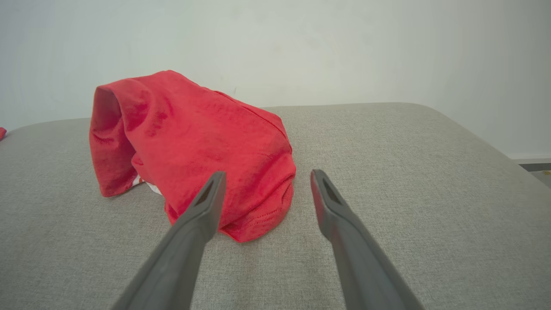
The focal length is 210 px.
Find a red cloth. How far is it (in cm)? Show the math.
Pixel: (174, 132)
Opposite edges: (92, 114), (292, 196)
Apparent size = √((292 − 92)² + (196 − 114)²) = 216 px
True size ≈ 21.8 cm
Depth = focal length × true size ÷ apparent size = 210 × 21.8 ÷ 216 = 21.2 cm
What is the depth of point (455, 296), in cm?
15.0
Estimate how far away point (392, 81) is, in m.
0.58
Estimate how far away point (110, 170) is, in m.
0.22
